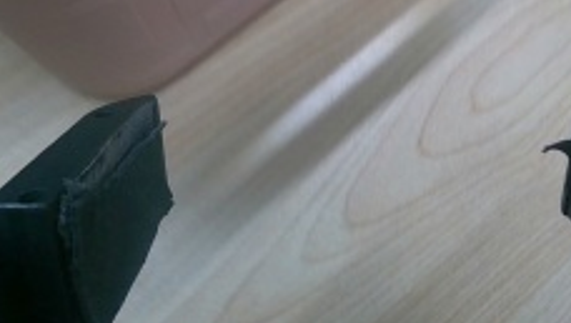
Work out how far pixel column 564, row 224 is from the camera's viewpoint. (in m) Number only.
0.144
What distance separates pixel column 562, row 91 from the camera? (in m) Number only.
0.158
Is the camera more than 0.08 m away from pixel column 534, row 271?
Yes.
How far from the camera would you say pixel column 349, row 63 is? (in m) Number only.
0.171
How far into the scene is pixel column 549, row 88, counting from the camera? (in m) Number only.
0.159
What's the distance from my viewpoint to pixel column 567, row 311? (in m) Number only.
0.136
